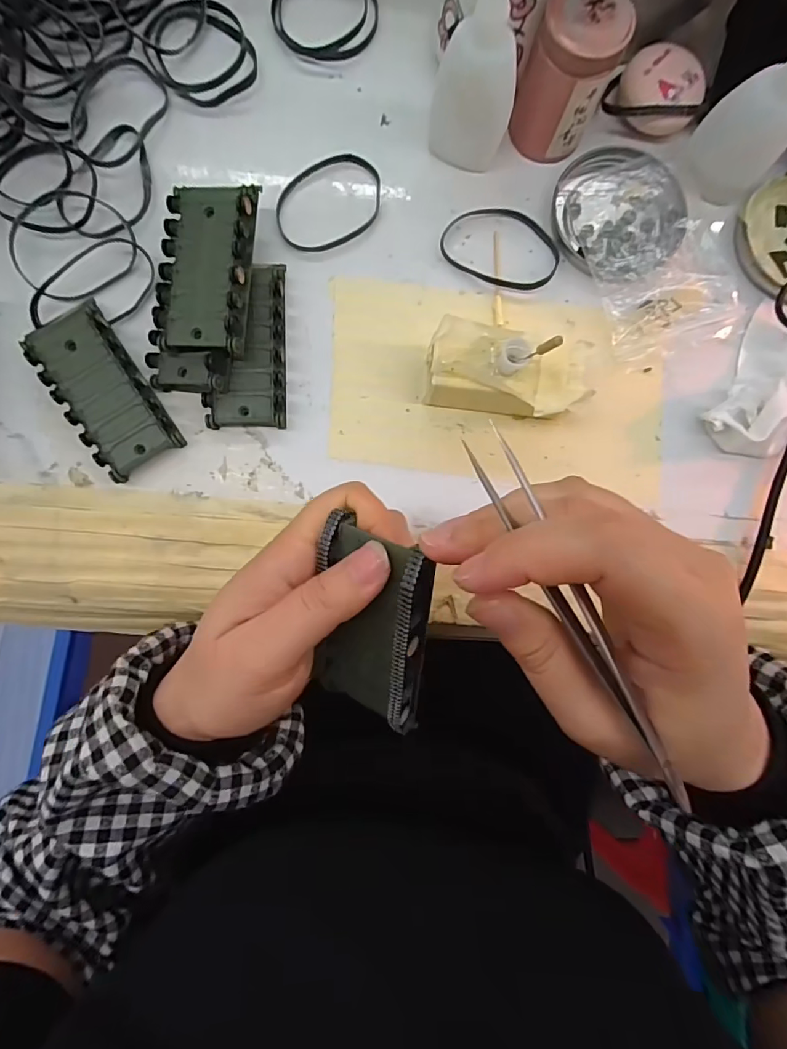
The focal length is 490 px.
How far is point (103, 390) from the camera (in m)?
0.26
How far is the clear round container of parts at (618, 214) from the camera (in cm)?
29.1
